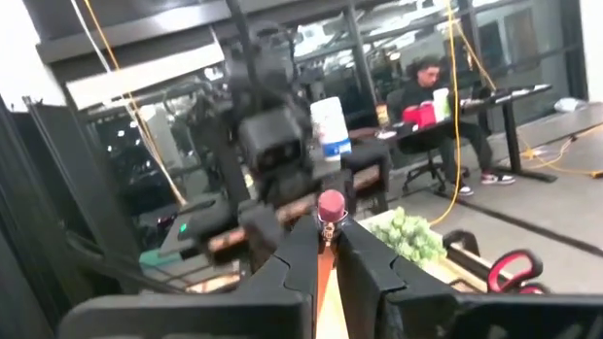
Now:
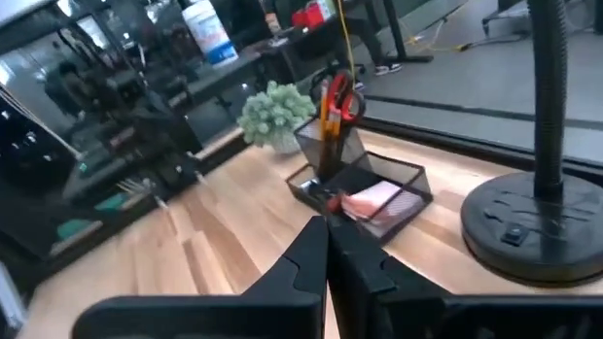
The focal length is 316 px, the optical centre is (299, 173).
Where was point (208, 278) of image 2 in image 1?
out of view
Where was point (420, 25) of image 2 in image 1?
[541, 139]
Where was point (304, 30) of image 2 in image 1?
[414, 128]
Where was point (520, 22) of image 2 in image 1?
out of view
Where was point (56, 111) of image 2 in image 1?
[173, 147]
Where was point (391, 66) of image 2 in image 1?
[501, 177]
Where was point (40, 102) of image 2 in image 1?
[165, 142]
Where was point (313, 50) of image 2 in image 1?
[417, 146]
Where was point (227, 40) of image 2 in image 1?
[346, 137]
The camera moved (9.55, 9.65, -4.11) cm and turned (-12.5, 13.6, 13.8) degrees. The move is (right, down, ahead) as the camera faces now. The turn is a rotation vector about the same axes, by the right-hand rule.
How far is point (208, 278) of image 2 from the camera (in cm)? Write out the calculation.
Same point in image 1: out of view, so can't triangulate
Depth ≈ 45.7 cm
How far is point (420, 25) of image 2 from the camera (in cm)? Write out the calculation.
Same point in image 1: (541, 139)
Lens distortion: small
With the camera's turn undone = (541, 139) rotated by (12.5, -13.6, -13.8) degrees = (429, 31)
Disparity in x = 429 - 420 = 9 px, too small to triangulate
Depth ≈ 383.7 cm
